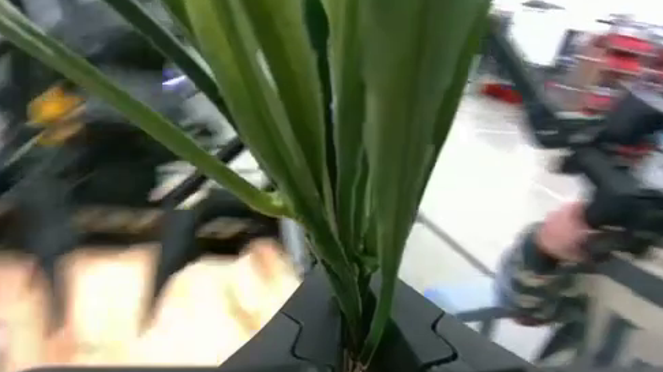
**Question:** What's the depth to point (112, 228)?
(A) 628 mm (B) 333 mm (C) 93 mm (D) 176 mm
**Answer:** (B)

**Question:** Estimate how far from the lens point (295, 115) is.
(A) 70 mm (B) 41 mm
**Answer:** (A)

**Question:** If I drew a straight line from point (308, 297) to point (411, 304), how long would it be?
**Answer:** 18 mm.

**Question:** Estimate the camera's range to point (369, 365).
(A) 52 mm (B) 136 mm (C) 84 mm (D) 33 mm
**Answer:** (C)

